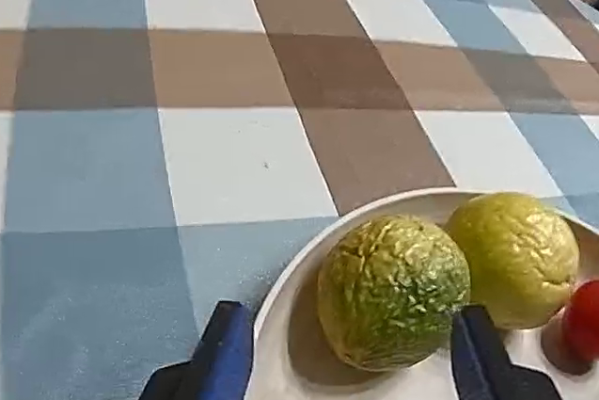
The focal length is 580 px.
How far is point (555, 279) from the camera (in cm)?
18.4
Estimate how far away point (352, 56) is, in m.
0.322
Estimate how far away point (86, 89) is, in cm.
23.8
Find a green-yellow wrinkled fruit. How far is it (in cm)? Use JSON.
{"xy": [516, 243], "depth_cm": 18.6}
